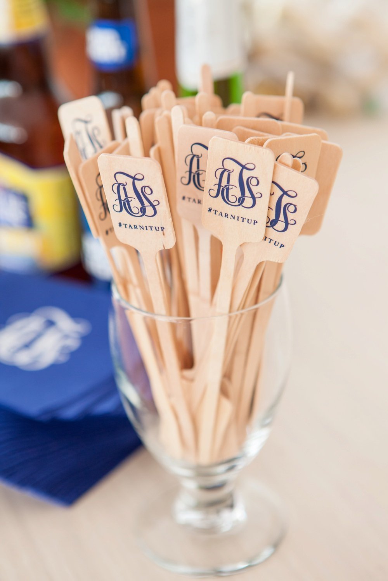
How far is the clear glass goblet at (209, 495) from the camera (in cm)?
38.3
